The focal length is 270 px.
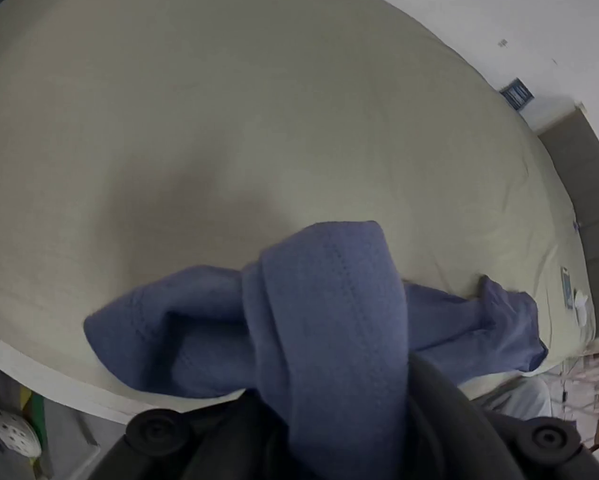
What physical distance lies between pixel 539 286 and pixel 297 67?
28.62 inches

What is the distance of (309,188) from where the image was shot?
305 mm

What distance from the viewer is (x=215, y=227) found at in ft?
0.836

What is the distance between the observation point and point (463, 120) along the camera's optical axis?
0.540 metres

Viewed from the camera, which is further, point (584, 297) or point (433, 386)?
point (584, 297)

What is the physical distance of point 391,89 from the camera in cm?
44.1

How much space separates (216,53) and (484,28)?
1.106 meters

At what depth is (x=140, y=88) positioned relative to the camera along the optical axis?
25.7 centimetres

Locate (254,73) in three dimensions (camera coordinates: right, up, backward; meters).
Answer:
(-0.073, 0.224, -0.323)

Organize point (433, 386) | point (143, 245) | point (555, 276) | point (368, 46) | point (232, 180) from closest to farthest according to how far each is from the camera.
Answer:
point (433, 386)
point (143, 245)
point (232, 180)
point (368, 46)
point (555, 276)

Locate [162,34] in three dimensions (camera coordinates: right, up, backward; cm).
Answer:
(-21.7, 27.8, -28.3)

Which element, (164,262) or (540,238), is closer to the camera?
(164,262)

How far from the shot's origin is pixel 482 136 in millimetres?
565

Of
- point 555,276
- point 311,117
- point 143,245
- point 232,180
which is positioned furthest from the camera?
point 555,276

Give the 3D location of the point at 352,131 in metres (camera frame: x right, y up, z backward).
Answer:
(0.072, 0.156, -0.360)

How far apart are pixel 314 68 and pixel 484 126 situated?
22.28 inches

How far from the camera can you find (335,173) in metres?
0.326

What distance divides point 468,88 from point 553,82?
738 millimetres

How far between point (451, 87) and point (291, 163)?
605mm

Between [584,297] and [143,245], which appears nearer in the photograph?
[143,245]

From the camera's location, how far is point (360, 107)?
1.263ft

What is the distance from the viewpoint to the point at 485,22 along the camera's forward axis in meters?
0.644

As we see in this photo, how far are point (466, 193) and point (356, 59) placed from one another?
342 mm
